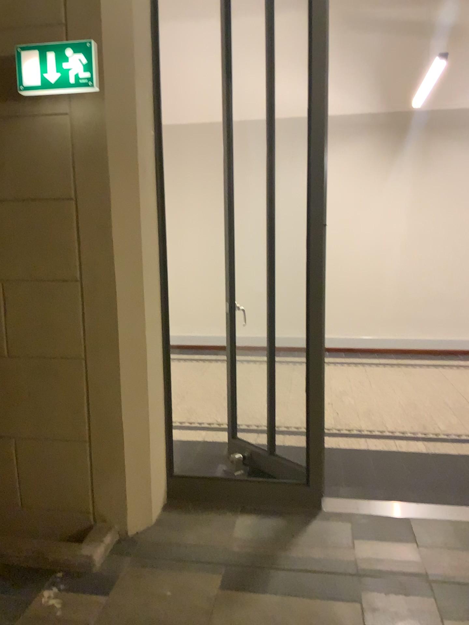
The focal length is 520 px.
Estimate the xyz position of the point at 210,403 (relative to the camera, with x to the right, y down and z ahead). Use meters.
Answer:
(-0.19, 0.80, 4.26)

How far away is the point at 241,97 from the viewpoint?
377 centimetres

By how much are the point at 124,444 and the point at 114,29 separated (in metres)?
2.00

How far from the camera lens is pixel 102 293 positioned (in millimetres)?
2512

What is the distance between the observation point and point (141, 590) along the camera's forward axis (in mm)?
2215

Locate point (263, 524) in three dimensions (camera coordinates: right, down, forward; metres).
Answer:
(0.16, 1.14, 2.70)

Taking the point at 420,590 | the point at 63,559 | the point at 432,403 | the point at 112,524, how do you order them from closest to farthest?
the point at 420,590, the point at 63,559, the point at 112,524, the point at 432,403

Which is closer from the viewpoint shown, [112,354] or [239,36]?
[112,354]

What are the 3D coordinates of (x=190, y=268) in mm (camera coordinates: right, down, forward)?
(-240, -207, 2902)

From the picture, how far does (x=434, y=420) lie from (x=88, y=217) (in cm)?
316

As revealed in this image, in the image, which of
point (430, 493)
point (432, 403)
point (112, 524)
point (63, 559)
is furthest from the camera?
point (432, 403)

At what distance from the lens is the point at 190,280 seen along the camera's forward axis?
2.91 meters

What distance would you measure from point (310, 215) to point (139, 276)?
0.91 meters

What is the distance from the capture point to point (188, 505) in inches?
114

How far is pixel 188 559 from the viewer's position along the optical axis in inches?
95.8

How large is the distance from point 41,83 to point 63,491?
1991 millimetres

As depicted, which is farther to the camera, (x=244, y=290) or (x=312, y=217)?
(x=244, y=290)

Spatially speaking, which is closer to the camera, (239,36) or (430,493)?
(430,493)

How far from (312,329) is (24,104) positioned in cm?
180

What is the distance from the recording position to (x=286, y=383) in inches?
163

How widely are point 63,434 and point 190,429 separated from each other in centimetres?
151

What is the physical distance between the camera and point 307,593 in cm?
219

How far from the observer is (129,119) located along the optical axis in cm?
249
